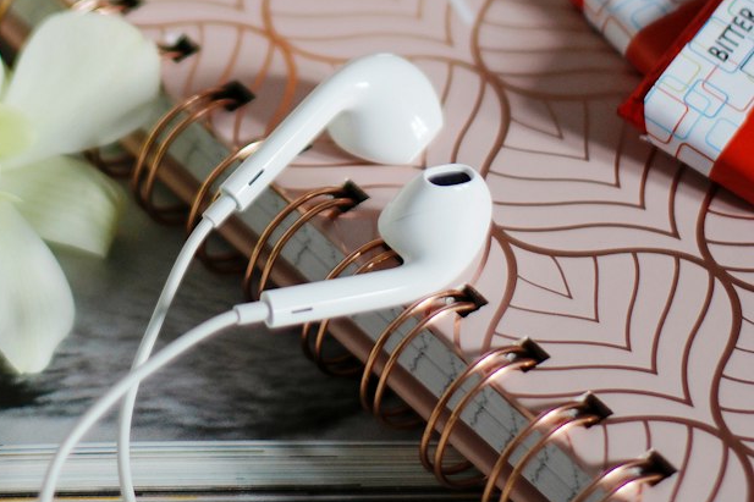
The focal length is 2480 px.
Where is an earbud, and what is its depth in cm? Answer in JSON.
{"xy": [413, 235], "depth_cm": 32.5}
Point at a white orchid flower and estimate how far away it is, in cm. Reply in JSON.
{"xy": [12, 169], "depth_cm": 35.0}
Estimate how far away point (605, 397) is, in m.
0.32
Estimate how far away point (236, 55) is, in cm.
36.2
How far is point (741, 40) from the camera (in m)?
0.34
